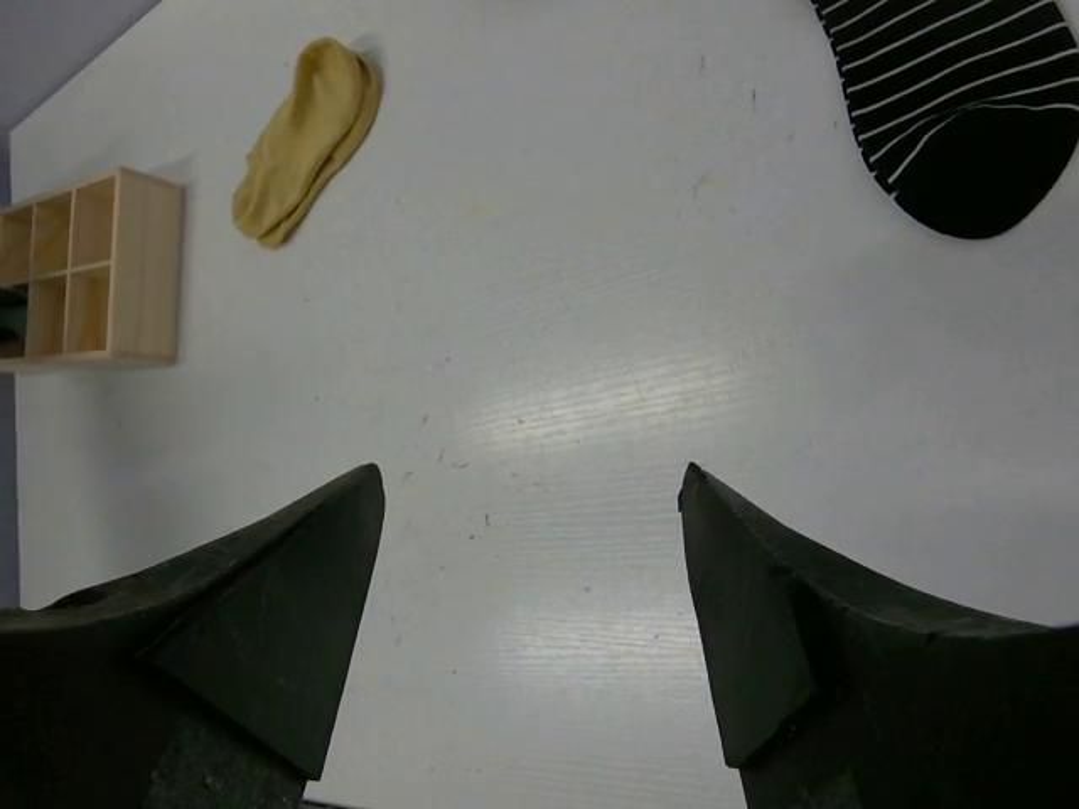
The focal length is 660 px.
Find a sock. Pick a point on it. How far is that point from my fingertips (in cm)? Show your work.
Where the fingertips would meet: pixel (529, 483), depth: about 14.9 cm
Sock: pixel (324, 118), depth: about 47.1 cm
Forward = object depth - fingertip depth = 47.1 - 14.9 = 32.2 cm
Right of the fingertips: about -15.8 cm
Down from the fingertips: about -22.1 cm
Total distance = sqrt(forward^2 + right^2 + down^2) = sqrt(32.2^2 + (-15.8)^2 + (-22.1)^2) = 42.1 cm
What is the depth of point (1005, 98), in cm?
26.8
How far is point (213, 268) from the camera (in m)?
0.554
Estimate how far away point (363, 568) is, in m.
0.134
